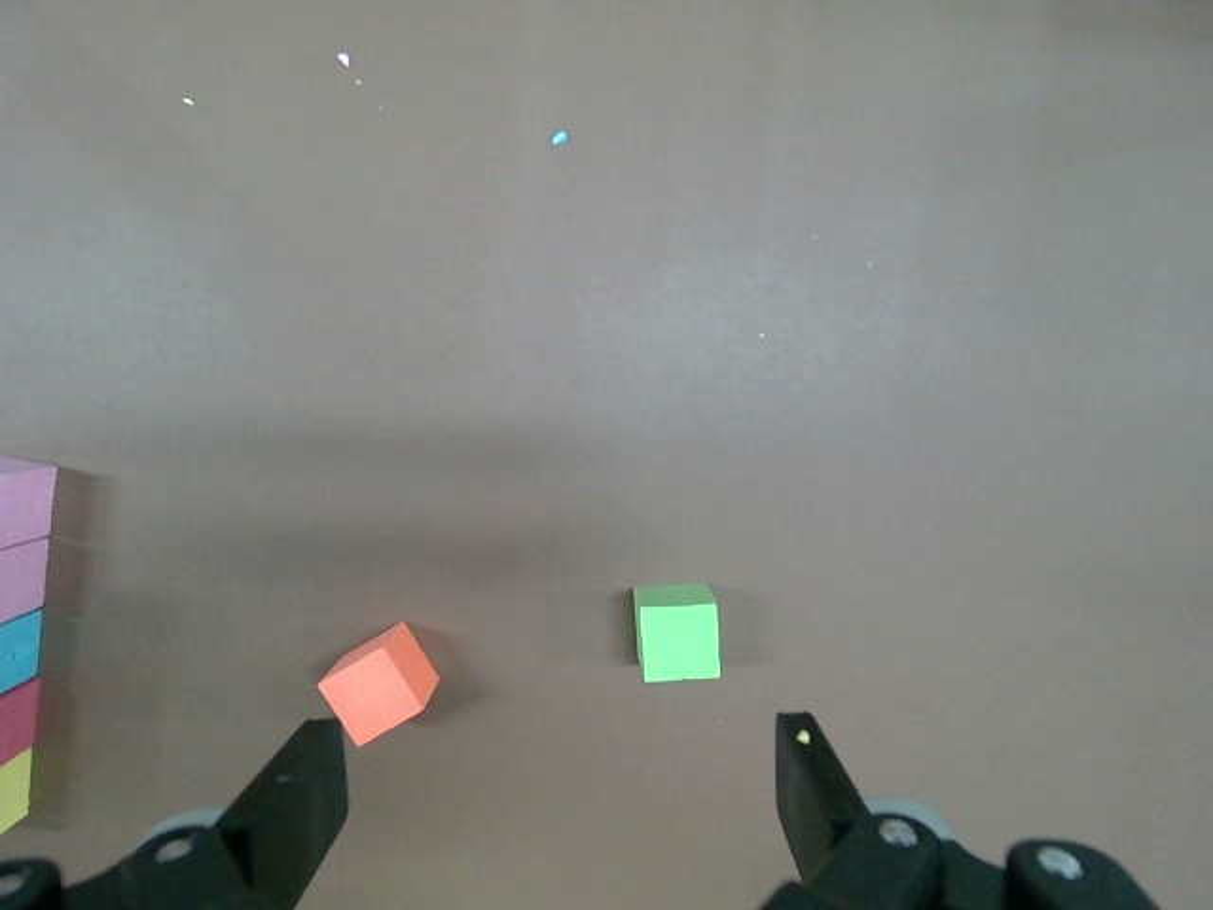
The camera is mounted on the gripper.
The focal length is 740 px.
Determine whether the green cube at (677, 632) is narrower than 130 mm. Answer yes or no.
Yes

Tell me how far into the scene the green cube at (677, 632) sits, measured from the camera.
55.3 cm

